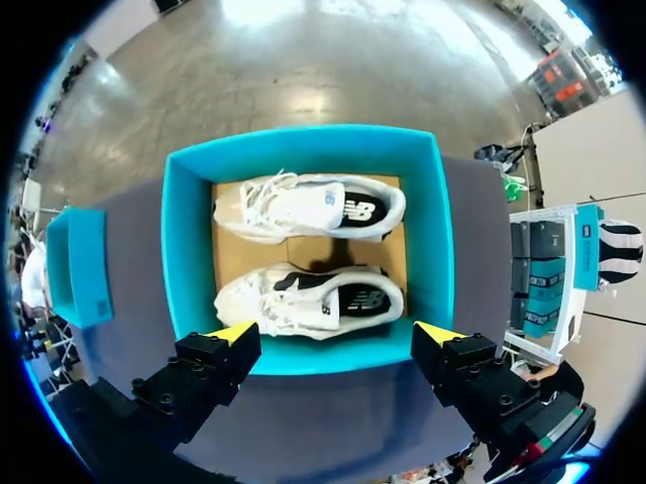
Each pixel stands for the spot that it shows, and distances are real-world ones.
The distance separating the spot at pixel [454, 299] and the spot at pixel [217, 273] is roughly 47.3 cm.
Between the spot at pixel [306, 118] and the spot at pixel [443, 313], the object deeper in the scene is the spot at pixel [306, 118].
In this photo, of the spot at pixel [454, 299] and the spot at pixel [371, 108], the more distant one is the spot at pixel [371, 108].
In this image, the depth of the spot at pixel [228, 197] is roughly 29.8 cm.
The spot at pixel [361, 249] has a depth from the camera of 36.8 cm.
The estimated depth of the spot at pixel [217, 273] from the camera is 34.3 cm.
As the crow flies, the spot at pixel [371, 108] to the spot at pixel [306, 118] is 44.3 cm.
